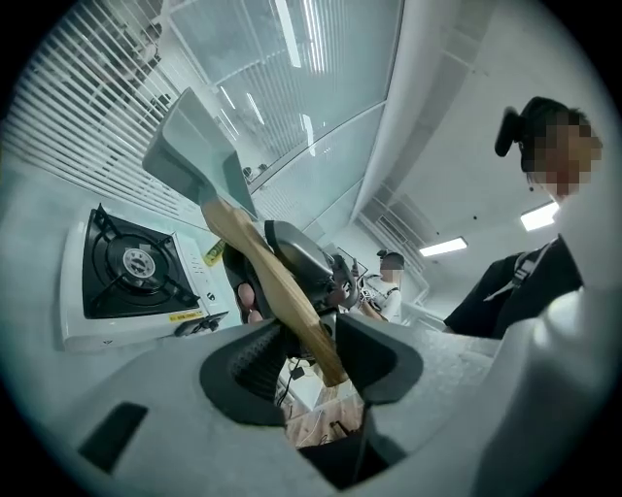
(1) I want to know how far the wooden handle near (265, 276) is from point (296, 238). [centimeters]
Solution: around 4.1 centimeters
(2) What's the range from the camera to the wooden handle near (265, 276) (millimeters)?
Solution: around 84 millimeters
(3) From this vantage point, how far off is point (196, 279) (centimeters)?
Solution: around 29.4 centimeters
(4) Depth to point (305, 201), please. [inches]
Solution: around 50.7 inches
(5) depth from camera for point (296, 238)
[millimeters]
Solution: around 114 millimeters
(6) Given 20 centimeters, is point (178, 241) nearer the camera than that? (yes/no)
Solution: no
